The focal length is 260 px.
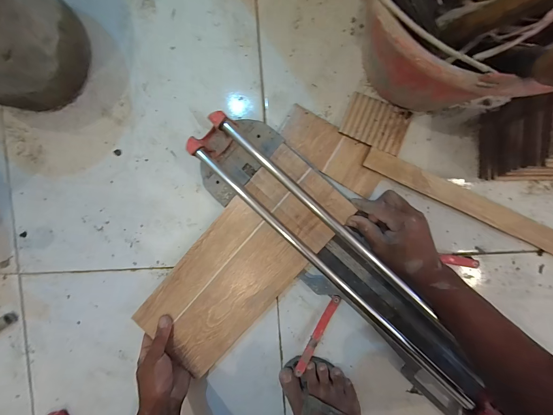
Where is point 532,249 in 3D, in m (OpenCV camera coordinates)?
(0.405, 0.066, 0.411)

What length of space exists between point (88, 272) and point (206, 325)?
251 mm

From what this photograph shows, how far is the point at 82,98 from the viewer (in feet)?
1.553

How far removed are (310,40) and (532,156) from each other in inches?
13.86

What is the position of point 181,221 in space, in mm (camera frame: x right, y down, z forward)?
(-171, 26, 468)

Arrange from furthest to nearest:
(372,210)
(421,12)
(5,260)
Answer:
(5,260)
(372,210)
(421,12)

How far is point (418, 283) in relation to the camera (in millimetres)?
353

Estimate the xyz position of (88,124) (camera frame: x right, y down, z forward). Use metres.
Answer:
(-0.345, -0.151, 0.476)

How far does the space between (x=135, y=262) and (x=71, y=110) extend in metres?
0.302

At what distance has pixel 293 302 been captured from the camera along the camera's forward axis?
1.486 feet

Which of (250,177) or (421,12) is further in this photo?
(250,177)

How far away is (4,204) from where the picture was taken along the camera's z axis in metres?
0.499

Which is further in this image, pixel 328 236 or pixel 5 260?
pixel 5 260

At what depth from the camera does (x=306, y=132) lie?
0.429 metres

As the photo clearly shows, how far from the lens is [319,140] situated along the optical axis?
1.409ft

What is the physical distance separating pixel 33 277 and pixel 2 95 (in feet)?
1.079

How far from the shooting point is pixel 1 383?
519 millimetres

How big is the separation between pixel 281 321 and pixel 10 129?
62.0 centimetres

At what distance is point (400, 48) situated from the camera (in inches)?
9.34

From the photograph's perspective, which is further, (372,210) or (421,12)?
(372,210)

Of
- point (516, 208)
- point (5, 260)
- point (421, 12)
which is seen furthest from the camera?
point (5, 260)

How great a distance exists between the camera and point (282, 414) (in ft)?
1.531

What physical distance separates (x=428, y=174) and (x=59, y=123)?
648mm
